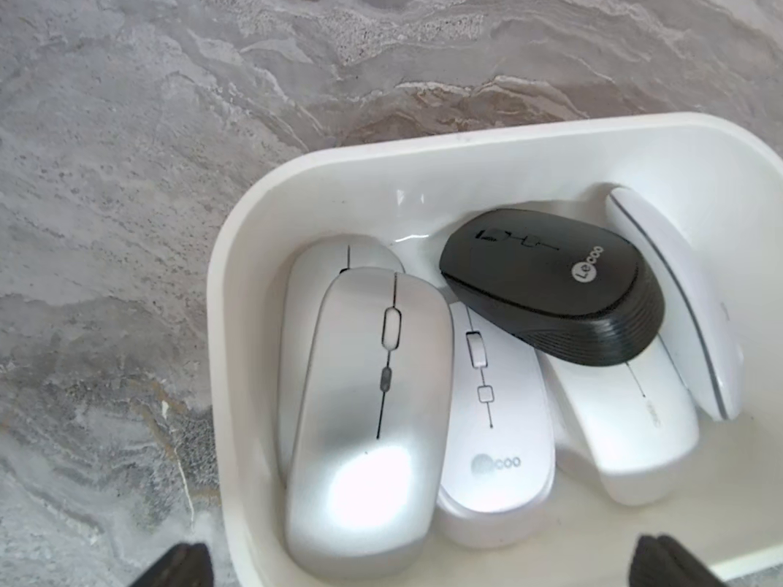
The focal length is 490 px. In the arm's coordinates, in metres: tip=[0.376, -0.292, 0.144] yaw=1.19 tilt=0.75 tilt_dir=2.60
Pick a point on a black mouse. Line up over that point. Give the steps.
Black mouse: pixel (551, 284)
Going straight down, the gripper lands at: (386, 491)
Error right in the picture ≈ 0.064 m
Error up in the picture ≈ 0.073 m
Picture right, in the arm's axes = (cos(yaw), sin(yaw)) = (cos(1.19), sin(1.19)) = (0.372, 0.928)
Picture up, in the arm's axes = (-sin(yaw), cos(yaw)) = (-0.928, 0.372)
Move = error right × picture right + error up × picture up = 0.064 × (0.372, 0.928) + 0.073 × (-0.928, 0.372) = (-0.044, 0.087) m
New position = tip + move = (0.376, -0.292) + (-0.044, 0.087) = (0.332, -0.205) m
Distance to move = √((-0.044)² + 0.087²) = 0.097 m
Lined up already (within 0.02 m)? 0.097 ≥ 0.02, so no
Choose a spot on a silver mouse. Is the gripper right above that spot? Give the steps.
Silver mouse: pixel (367, 407)
Going straight down, the gripper lands at: (386, 491)
Error right in the picture ≈ -0.008 m
Error up in the picture ≈ 0.028 m
Picture right, in the arm's axes = (cos(yaw), sin(yaw)) = (cos(1.19), sin(1.19)) = (0.372, 0.928)
Picture up, in the arm's axes = (-sin(yaw), cos(yaw)) = (-0.928, 0.372)
Move = error right × picture right + error up × picture up = -0.008 × (0.372, 0.928) + 0.028 × (-0.928, 0.372) = (-0.029, 0.003) m
New position = tip + move = (0.376, -0.292) + (-0.029, 0.003) = (0.347, -0.289) m
Distance to move = √((-0.029)² + 0.003²) = 0.029 m
Lined up (within 0.02 m)? 0.029 ≥ 0.02, so no
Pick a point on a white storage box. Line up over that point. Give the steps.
White storage box: pixel (494, 140)
Going straight down, the gripper lands at: (386, 491)
Error right in the picture ≈ 0.040 m
Error up in the picture ≈ 0.126 m
Picture right, in the arm's axes = (cos(yaw), sin(yaw)) = (cos(1.19), sin(1.19)) = (0.372, 0.928)
Picture up, in the arm's axes = (-sin(yaw), cos(yaw)) = (-0.928, 0.372)
Move = error right × picture right + error up × picture up = 0.040 × (0.372, 0.928) + 0.126 × (-0.928, 0.372) = (-0.102, 0.084) m
New position = tip + move = (0.376, -0.292) + (-0.102, 0.084) = (0.274, -0.208) m
Distance to move = √((-0.102)² + 0.084²) = 0.132 m
Lined up already (within 0.02 m)? 0.132 ≥ 0.02, so no
